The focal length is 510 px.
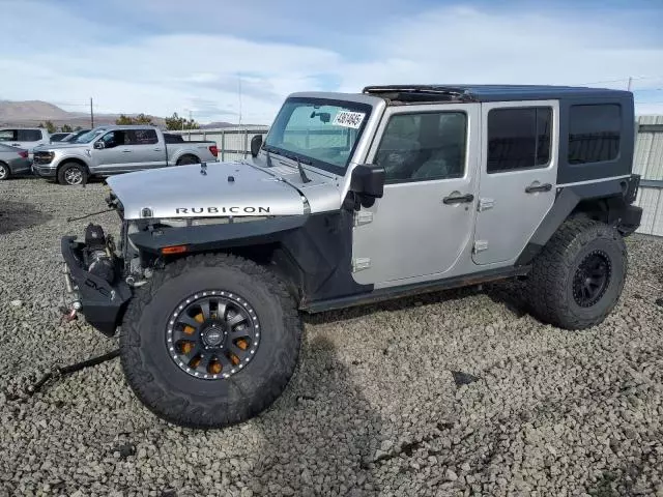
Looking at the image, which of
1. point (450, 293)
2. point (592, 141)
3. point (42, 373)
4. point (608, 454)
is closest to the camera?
point (608, 454)

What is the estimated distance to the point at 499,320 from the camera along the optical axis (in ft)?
15.0

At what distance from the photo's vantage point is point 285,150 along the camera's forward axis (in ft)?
13.8

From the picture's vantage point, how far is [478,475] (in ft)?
8.82

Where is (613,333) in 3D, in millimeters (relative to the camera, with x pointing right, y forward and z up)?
(2436, 4383, -737)

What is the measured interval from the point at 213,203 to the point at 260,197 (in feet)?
0.95

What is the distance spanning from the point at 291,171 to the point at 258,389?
1617mm

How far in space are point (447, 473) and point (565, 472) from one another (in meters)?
0.63

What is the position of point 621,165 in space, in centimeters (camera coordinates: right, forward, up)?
(252, 441, 72)

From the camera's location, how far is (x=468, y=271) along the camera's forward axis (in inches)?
157

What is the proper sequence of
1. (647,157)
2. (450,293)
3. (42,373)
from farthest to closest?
1. (647,157)
2. (450,293)
3. (42,373)

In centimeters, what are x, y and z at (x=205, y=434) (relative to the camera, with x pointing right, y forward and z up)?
(-73, 295, -108)

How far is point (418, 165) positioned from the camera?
3535 millimetres

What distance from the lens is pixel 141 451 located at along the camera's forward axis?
9.11 feet

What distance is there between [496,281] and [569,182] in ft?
3.25

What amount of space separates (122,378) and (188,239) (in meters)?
1.24

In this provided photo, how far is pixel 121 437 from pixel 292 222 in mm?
1587

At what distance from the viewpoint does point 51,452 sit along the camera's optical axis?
108 inches

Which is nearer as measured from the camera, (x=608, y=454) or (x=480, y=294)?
(x=608, y=454)

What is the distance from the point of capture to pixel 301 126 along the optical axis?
414 centimetres

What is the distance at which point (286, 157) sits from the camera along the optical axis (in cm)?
411

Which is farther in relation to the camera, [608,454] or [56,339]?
[56,339]

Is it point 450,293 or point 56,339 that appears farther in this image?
point 450,293
